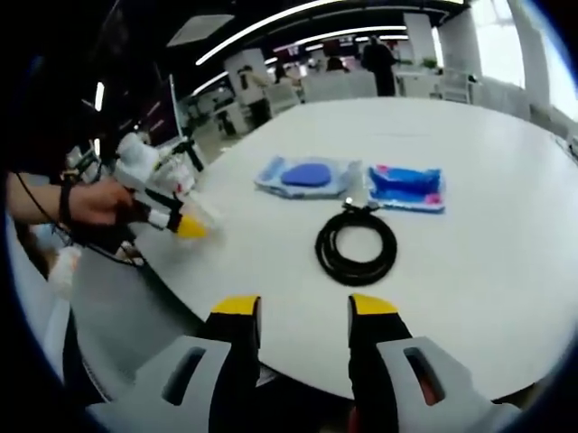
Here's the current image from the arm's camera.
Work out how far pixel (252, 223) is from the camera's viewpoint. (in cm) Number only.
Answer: 33.5
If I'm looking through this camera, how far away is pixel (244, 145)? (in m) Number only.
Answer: 0.719
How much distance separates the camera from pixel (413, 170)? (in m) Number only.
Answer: 0.318
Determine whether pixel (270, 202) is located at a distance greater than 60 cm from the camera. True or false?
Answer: false
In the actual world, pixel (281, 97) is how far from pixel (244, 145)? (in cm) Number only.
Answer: 241.1
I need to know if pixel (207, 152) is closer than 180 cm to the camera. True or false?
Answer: false
